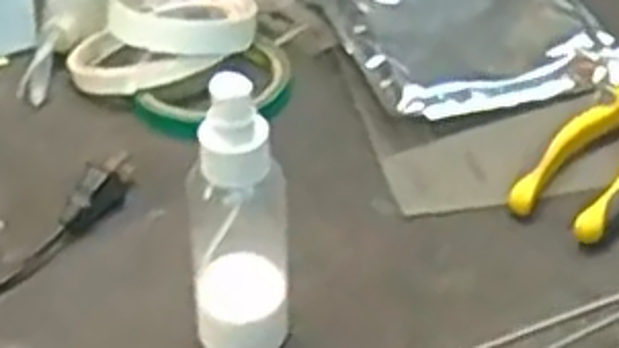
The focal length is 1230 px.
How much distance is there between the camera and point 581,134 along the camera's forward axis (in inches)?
24.49

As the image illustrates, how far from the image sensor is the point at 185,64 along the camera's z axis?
0.67 meters

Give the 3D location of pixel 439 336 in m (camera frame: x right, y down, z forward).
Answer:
(0.058, 0.073, 0.552)

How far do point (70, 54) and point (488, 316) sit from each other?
11.26 inches

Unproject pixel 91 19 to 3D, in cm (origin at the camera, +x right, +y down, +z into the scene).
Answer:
(-12.5, -8.9, 70.1)

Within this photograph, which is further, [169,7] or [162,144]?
[169,7]

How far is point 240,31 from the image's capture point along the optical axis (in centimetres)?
67.1

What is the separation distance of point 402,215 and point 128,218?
13.4cm

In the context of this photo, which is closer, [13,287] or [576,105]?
[13,287]

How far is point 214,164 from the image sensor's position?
476mm

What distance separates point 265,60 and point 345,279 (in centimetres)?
16.7

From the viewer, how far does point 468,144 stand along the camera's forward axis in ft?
2.10

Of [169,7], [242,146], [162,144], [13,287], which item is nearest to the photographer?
[242,146]

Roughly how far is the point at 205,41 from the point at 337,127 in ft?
0.28

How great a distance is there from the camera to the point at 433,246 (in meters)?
0.59

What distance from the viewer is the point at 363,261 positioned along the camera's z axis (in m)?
0.58

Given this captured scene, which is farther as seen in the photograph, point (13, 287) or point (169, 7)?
point (169, 7)

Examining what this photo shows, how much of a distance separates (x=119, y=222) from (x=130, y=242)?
0.045ft

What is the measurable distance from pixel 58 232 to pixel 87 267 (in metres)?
0.02

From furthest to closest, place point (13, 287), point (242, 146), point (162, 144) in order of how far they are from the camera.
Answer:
point (162, 144)
point (13, 287)
point (242, 146)

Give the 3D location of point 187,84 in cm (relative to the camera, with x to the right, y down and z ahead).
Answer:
(-6.7, -4.9, 67.6)

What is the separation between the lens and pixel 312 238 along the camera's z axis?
23.32 inches

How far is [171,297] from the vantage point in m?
0.56
